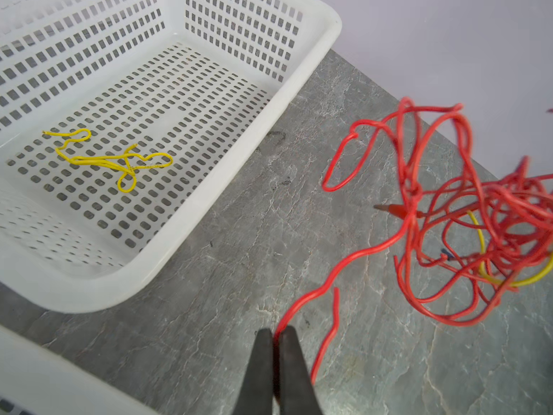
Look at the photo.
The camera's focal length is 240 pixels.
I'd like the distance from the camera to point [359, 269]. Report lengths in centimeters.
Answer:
That's 25.6 cm.
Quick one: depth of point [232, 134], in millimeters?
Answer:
That's 291 mm.
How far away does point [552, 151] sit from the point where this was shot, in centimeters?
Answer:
Maybe 36.4 cm.
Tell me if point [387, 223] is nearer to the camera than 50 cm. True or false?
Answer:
true
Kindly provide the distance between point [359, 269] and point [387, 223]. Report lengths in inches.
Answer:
I get 2.7 in.
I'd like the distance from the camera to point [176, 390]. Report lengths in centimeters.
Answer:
About 18.1 cm.
